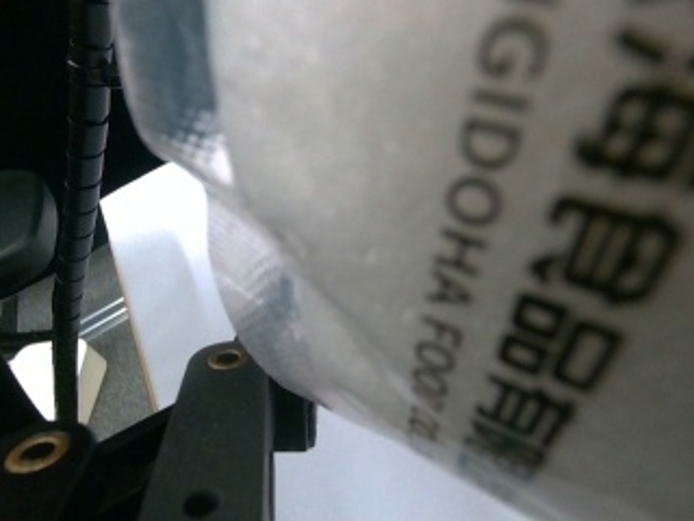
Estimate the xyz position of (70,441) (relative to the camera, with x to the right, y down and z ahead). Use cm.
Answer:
(-4.3, 2.8, 7.3)

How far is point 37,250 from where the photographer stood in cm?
21.6

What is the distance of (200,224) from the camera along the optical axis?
316 millimetres

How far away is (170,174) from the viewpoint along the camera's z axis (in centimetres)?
35.8

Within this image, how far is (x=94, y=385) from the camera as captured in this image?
3.620ft

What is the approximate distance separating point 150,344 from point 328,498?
13.6 cm

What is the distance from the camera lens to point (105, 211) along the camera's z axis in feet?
1.16

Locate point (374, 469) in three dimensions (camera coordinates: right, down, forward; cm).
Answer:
(1.1, 8.6, 19.3)

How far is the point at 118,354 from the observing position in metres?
1.18

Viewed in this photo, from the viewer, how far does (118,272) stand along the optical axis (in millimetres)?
312

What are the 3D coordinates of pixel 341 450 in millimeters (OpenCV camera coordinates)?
(-2, 81, 202)

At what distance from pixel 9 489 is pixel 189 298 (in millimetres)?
219

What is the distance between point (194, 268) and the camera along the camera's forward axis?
29.4 centimetres

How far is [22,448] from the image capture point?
0.236 ft
